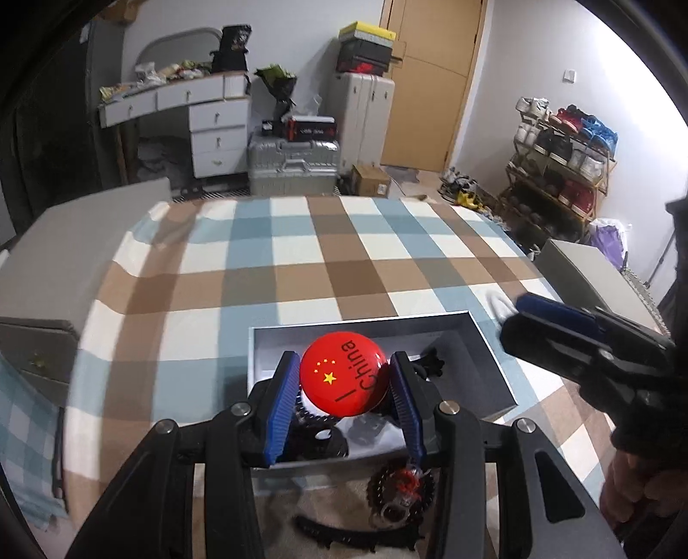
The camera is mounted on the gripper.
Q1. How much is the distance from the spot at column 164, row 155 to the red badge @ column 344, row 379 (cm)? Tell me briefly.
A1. 186.8cm

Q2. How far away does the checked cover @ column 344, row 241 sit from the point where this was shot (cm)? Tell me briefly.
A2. Depth: 37.5cm.

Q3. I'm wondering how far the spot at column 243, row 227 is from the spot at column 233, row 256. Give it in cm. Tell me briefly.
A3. Somewhere around 7.2cm.

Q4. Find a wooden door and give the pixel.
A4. column 434, row 78

